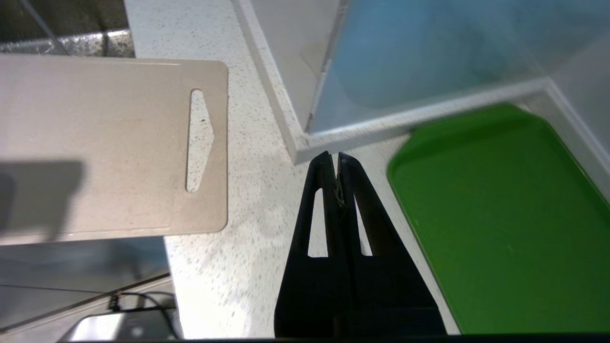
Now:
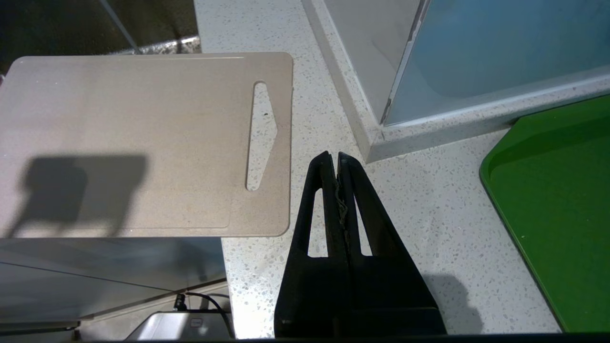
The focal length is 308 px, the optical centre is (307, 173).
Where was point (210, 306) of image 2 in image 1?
[148, 304]
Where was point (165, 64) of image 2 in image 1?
[96, 67]
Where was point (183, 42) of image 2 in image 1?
[110, 35]
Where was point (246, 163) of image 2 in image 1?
[185, 166]
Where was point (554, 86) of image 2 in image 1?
[441, 102]
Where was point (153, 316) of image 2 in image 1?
[84, 320]
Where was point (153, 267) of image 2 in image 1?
[84, 269]
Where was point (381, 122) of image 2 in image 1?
[305, 131]
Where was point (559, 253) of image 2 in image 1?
[441, 233]
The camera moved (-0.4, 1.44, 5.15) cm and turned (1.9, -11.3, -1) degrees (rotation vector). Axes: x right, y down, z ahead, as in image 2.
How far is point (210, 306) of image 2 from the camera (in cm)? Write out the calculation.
Match in image 1: (148, 304)
Lens distortion: small
Corrected for the turn = (148, 304) rotated by (-1.9, 11.3, 1) degrees = (215, 303)
Parallax in x = 215 - 210 = 5 px, too small to triangulate
Estimated depth ≈ 101.4 cm
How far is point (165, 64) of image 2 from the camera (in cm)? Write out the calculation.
Match in image 1: (96, 67)
Lens distortion: small
Corrected for the turn = (96, 67) rotated by (-1.9, 11.3, 1) degrees = (179, 86)
Parallax in y = 86 - 64 = 22 px
Pixels from centre = 86 - 173 = -87 px
Depth = (focal length * move down - pixels from centre * move ahead) / parallax = (308 * 1.44 - (-87) * 5.15) / 22 = (443.52 - (-448.05)) / 22 = 891.57 / 22 = 40.5 cm
